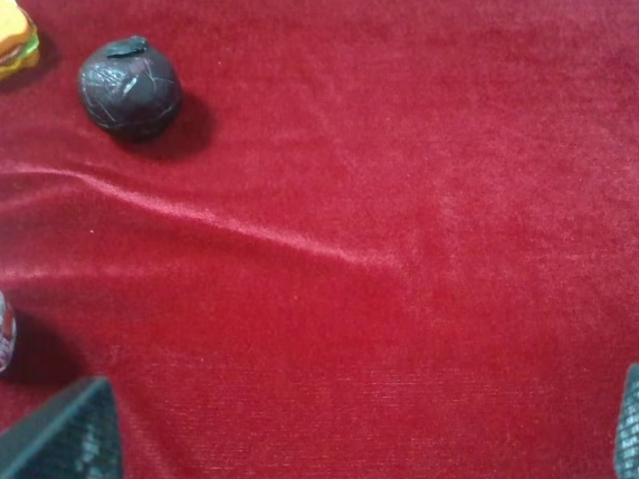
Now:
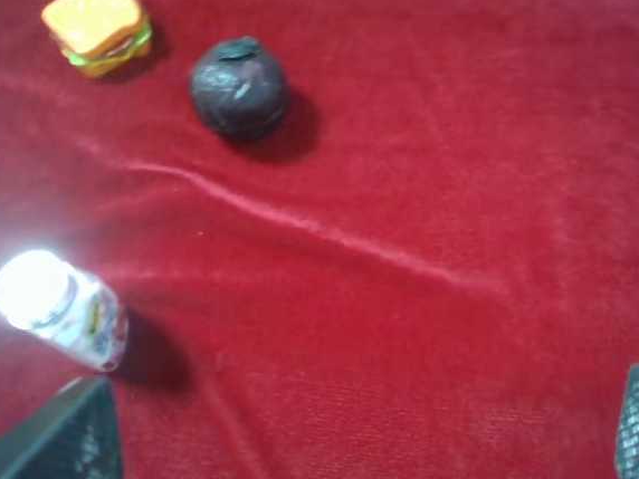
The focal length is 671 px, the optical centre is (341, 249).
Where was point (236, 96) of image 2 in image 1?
[124, 91]
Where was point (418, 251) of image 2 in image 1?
[315, 235]
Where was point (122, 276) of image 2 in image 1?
[9, 277]
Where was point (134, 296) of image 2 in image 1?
[22, 296]
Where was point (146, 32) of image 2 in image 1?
[35, 42]
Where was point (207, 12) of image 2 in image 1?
[98, 26]
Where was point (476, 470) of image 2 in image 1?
[380, 437]
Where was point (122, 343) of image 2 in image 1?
[9, 342]
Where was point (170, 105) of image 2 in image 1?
[60, 111]
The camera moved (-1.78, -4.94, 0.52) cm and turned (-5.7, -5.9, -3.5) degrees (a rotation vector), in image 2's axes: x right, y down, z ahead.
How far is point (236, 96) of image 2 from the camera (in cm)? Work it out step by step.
Same point in image 1: (124, 91)
Lens distortion: small
Corrected for the turn = (124, 91) rotated by (5.7, 5.9, 3.5) degrees = (205, 13)
Disparity in y = 13 - 96 = -83 px
Pixels from centre = 13 - 249 = -236 px
Depth = (focal length * move down - pixels from centre * move ahead) / disparity = (671 * (-4.94) - (-236) * 0.52) / (-83) = (-3314.74 - (-122.72)) / (-83) = -3192.02 / (-83) = 38.5 cm
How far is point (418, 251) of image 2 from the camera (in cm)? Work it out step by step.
Same point in image 1: (315, 235)
Lens distortion: small
Corrected for the turn = (315, 235) rotated by (5.7, 5.9, 3.5) degrees = (387, 168)
Disparity in y = 168 - 251 = -83 px
Pixels from centre = 168 - 249 = -81 px
Depth = (focal length * move down - pixels from centre * move ahead) / disparity = (671 * (-4.94) - (-81) * 0.52) / (-83) = (-3314.74 - (-42.12)) / (-83) = -3272.62 / (-83) = 39.4 cm
